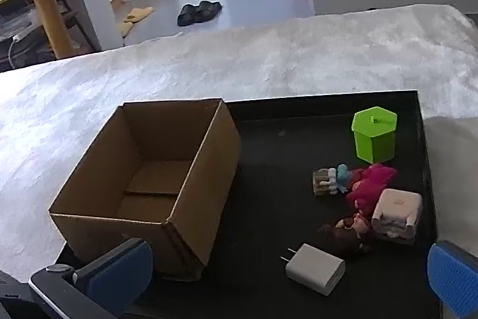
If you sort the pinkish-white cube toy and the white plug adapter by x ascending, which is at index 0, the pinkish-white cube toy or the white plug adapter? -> the white plug adapter
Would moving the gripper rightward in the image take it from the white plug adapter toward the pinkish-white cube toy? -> yes
